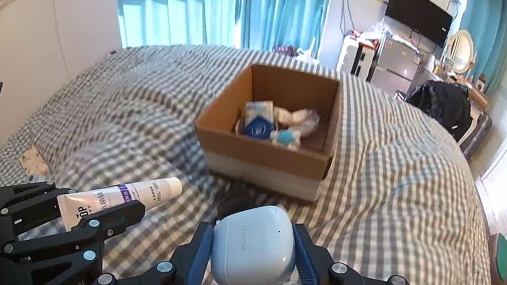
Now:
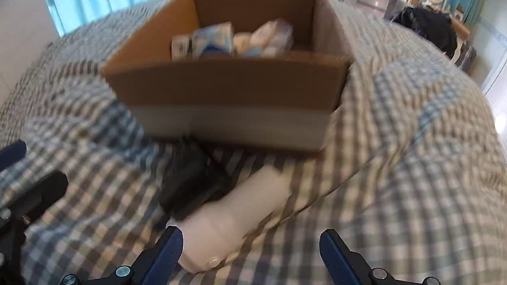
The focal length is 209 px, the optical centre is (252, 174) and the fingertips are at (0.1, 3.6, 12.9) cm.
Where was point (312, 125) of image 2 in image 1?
[309, 187]
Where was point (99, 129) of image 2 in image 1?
[173, 154]
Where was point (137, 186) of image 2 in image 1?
[196, 201]
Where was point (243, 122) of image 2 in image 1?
[271, 177]
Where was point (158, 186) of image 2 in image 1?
[209, 204]
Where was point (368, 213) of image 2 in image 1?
[333, 242]
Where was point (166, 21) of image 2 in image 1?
[232, 93]
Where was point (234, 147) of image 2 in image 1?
[262, 190]
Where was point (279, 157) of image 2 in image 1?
[288, 201]
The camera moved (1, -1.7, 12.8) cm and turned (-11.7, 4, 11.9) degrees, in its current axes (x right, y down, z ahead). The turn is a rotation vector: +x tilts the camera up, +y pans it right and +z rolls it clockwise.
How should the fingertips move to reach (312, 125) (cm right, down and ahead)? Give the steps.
In image 1: (309, 187)
Lens distortion: small
Corrected for the turn = (309, 187) rotated by (11.7, -4, -11.9) degrees = (291, 134)
Parallax in x = 291 - 312 = -21 px
Pixels from centre = 291 - 252 = 39 px
Depth = (focal length * move right - pixels from centre * move ahead) / parallax = (209 * 1 - 39 * 12.8) / (-21) = (209 - 499.2) / (-21) = -290.2 / (-21) = 13.8 cm
Right of the camera ~ 4.2 cm
Down from the camera ~ -3.4 cm
Offset = (right, down, depth) - fingertips = (4.2, -3.4, 13.8) - (0.1, 3.6, 12.9) = (4.1, -7.0, 0.9) cm
If I closed now, would that point be between the fingertips? no
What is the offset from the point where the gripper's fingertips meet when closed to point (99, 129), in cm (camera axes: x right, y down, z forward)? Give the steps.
In image 1: (173, 154)
Lens distortion: too large to triangulate
Estimated depth ~ 19.7 cm
Right of the camera ~ -18.4 cm
Down from the camera ~ -5.4 cm
Offset = (right, down, depth) - fingertips = (-18.4, -5.4, 19.7) - (0.1, 3.6, 12.9) = (-18.5, -9.0, 6.8) cm
If I closed now, would that point be between the fingertips? no
